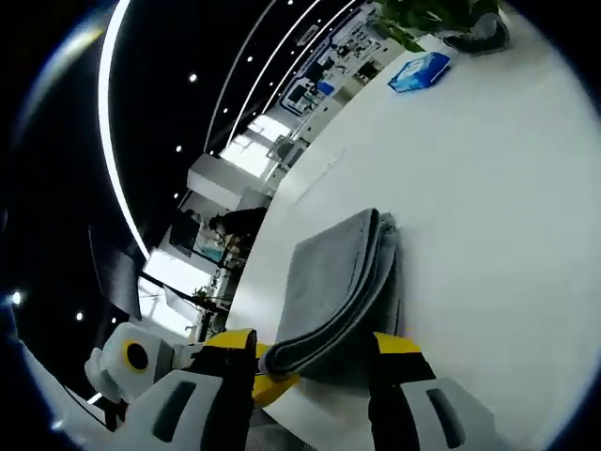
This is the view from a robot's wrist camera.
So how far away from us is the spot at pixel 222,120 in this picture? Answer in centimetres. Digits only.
384
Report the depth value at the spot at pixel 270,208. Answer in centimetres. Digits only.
116
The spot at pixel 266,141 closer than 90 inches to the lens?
No.
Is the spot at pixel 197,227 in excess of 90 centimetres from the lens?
Yes.
